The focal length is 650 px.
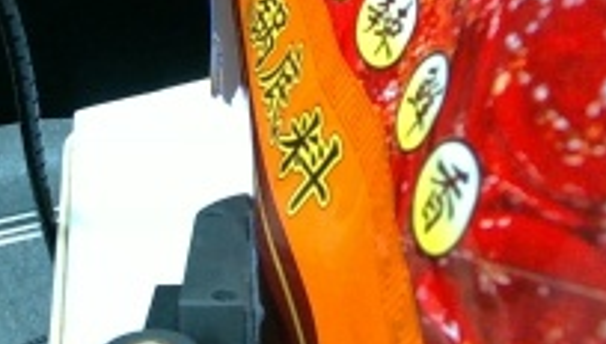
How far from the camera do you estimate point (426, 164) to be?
6.8cm

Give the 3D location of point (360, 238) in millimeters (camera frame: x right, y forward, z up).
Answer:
(6, 74, -8)

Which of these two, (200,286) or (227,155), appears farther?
(227,155)

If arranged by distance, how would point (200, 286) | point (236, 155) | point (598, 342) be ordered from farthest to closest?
point (236, 155)
point (200, 286)
point (598, 342)

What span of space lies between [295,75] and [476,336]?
0.153 ft

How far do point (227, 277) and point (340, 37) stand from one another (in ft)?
0.124

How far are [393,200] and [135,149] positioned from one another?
37.5 centimetres

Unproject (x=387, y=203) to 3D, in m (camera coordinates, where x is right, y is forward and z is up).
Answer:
(0.009, 0.071, -0.003)

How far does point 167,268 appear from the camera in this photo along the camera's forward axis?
0.349 m

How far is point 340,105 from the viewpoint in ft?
0.268

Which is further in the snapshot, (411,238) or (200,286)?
(200,286)

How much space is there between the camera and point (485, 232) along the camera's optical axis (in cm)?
6.1

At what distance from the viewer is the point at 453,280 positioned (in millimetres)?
63

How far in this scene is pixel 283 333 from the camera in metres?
0.085

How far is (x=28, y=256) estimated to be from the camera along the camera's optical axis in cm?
128.4

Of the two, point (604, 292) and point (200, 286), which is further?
point (200, 286)

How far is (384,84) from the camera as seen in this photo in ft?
0.250

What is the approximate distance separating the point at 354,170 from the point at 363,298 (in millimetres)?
15

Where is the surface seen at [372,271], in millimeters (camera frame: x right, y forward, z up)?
(8, 72, -11)

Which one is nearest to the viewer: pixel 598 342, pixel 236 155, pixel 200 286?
pixel 598 342

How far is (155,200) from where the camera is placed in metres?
0.387
